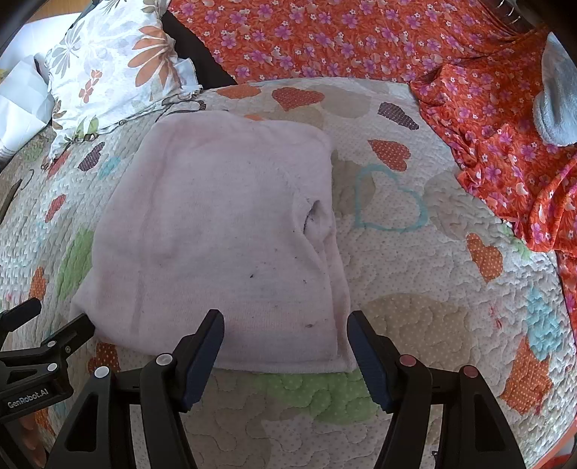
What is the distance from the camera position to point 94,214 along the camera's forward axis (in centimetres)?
22.1

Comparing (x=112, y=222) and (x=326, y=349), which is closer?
(x=326, y=349)

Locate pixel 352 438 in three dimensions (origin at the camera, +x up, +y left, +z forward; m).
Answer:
(-0.134, -0.044, 0.105)

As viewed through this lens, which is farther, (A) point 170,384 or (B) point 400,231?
(B) point 400,231

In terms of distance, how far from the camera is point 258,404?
0.122m

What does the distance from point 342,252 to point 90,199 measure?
13.46 inches

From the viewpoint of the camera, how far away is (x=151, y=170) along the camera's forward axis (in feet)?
0.596

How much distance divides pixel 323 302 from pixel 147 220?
0.458ft

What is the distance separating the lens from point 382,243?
0.199 meters

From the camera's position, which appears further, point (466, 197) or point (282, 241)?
point (466, 197)

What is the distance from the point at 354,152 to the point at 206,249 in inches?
8.30

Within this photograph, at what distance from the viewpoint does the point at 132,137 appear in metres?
0.314

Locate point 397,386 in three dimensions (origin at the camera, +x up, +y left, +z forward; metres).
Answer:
(-0.050, -0.037, 0.059)

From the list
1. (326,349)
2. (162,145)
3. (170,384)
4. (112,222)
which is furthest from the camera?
(162,145)

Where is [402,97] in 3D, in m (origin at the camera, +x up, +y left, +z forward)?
(0.298, -0.242, 0.388)

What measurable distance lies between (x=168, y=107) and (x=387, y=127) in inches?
15.41

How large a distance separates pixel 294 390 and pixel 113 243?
6.75 inches

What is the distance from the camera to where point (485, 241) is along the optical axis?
0.638ft

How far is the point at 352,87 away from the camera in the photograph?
375mm

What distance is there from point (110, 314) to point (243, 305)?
0.097m

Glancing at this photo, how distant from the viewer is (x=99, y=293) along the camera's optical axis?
12.2cm

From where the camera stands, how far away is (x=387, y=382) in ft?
0.196

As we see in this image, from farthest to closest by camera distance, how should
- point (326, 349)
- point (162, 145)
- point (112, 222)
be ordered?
1. point (162, 145)
2. point (112, 222)
3. point (326, 349)
